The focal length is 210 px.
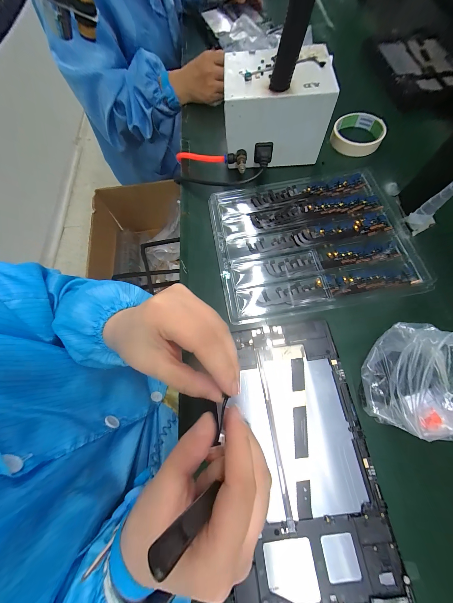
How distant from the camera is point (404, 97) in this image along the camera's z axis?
17.00 inches

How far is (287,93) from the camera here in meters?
0.291

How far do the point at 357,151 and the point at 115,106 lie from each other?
51.0cm

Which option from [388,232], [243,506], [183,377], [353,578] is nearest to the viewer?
[243,506]

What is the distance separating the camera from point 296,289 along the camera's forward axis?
0.295 meters

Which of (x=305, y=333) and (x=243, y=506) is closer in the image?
(x=243, y=506)

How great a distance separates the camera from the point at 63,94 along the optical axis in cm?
56.8

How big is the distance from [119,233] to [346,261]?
0.741 metres

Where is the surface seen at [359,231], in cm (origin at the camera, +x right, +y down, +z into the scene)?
(19.9, -10.5, 31.7)

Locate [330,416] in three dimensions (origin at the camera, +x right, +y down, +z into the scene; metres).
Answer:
(0.110, 0.122, 0.224)

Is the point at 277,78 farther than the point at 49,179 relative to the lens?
No

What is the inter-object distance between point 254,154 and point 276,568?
51.7cm

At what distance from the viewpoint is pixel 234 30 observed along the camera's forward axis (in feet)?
1.562

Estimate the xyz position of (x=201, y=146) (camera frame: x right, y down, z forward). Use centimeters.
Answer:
(-5.0, -31.3, 42.7)

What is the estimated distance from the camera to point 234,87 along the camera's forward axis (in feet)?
1.012

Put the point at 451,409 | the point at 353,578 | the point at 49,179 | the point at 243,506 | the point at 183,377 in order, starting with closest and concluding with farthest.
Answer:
1. the point at 243,506
2. the point at 183,377
3. the point at 353,578
4. the point at 451,409
5. the point at 49,179

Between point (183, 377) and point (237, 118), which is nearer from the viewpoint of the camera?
point (183, 377)

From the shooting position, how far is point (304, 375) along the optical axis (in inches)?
9.38

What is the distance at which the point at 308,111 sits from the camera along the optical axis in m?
0.304

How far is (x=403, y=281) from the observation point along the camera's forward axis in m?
0.291

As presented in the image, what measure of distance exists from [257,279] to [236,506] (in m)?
0.244

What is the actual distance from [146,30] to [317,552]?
2.897 ft

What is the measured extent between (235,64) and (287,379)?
460mm
